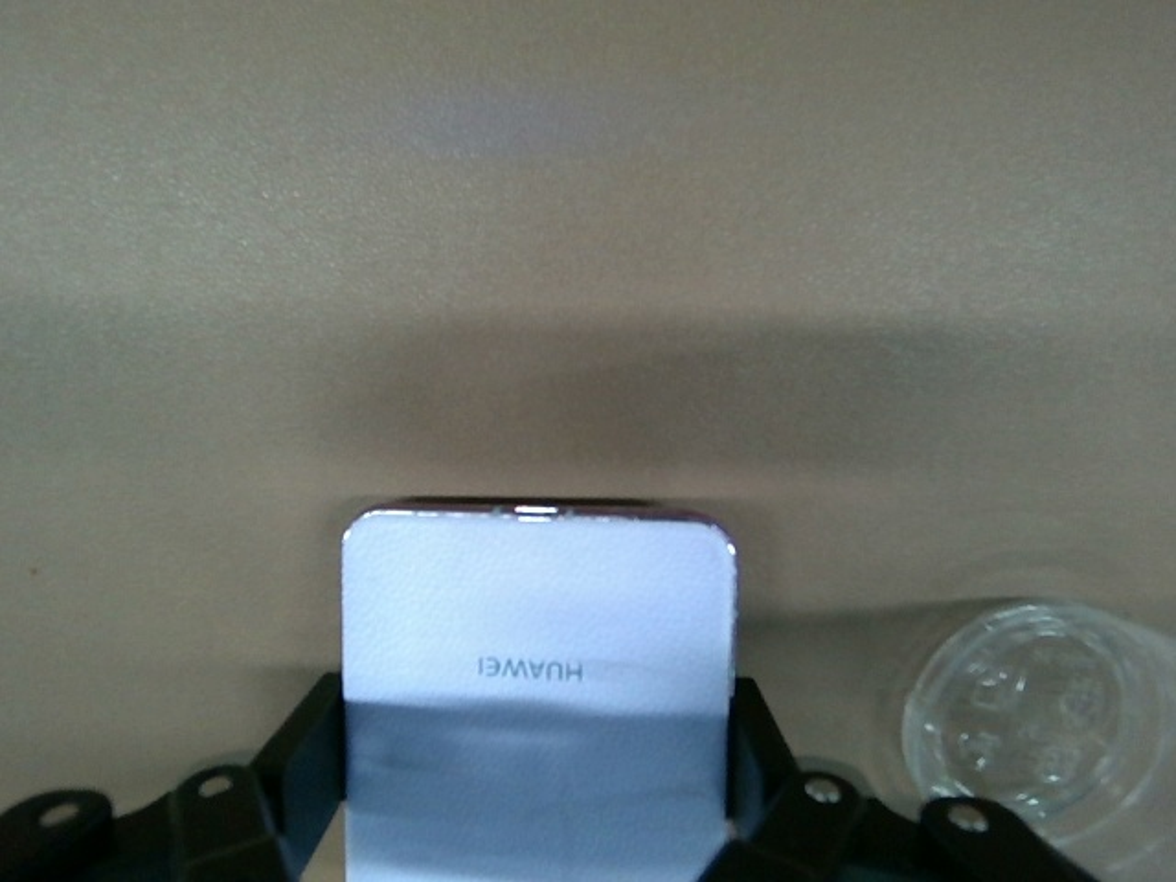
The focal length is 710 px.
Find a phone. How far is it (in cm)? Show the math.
Position in the image: (541, 656)
Opposite edges: (344, 690), (730, 690)
Apparent span = 730 - 344 = 386 px
Real span ≈ 7.3 cm
Distance from the camera = focal length × real span / apparent span = 710 × 7.3 / 386 = 13.4 cm
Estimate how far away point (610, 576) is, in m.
0.131
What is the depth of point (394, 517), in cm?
13.3
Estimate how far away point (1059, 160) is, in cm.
14.4
